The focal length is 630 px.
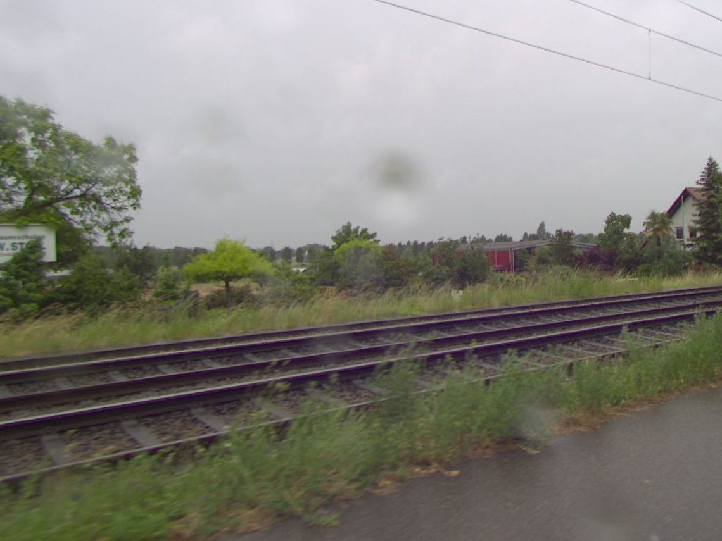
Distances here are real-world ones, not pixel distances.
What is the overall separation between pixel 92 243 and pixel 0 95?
30.6 ft

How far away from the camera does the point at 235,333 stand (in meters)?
12.5

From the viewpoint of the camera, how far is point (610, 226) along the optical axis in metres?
48.6

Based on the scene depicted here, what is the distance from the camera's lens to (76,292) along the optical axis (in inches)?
800

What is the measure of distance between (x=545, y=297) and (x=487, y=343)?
25.2ft

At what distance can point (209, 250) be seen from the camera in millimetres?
23731

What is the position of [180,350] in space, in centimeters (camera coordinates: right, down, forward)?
(-268, 116, 993)

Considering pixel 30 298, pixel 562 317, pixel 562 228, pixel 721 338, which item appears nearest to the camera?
pixel 721 338

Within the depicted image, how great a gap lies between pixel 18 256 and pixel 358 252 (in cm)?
2044

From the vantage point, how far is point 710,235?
42.6 metres

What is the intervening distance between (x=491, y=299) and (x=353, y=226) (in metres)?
26.4

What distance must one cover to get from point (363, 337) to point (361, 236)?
2978 cm

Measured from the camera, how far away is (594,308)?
610 inches

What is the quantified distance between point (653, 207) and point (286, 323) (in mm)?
39142

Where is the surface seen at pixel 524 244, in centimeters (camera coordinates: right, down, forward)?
(1795, -269, 6734)

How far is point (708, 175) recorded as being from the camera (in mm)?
42164

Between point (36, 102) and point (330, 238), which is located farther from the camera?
point (330, 238)

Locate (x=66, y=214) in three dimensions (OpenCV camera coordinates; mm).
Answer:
(-11491, -2149, 26092)

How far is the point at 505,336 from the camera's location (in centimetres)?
1166

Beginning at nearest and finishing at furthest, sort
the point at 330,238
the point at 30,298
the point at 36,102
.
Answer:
1. the point at 30,298
2. the point at 36,102
3. the point at 330,238

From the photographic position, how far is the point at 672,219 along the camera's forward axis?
4502cm

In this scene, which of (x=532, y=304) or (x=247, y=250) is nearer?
(x=532, y=304)

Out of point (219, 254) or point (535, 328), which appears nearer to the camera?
point (535, 328)
